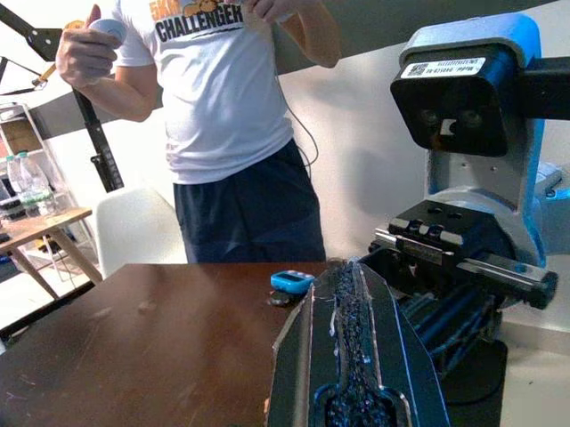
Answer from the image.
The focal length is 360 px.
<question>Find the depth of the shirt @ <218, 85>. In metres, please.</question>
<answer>0.767</answer>
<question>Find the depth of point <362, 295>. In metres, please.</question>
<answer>0.087</answer>
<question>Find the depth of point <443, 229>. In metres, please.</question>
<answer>0.154</answer>
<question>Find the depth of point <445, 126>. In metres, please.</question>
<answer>0.148</answer>
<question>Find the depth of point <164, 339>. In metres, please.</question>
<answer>0.539</answer>
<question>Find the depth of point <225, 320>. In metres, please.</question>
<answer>0.549</answer>
